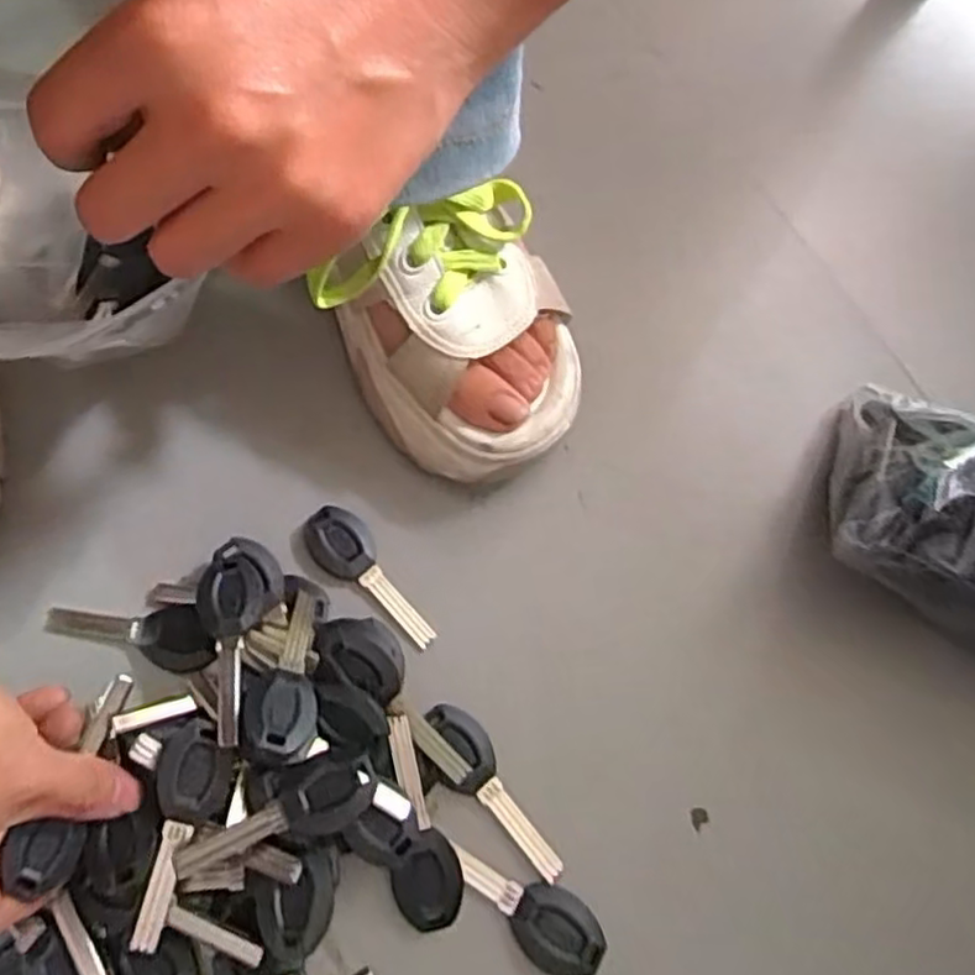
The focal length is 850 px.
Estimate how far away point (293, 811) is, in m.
0.30
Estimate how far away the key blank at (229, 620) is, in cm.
33.8
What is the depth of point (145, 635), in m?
0.35
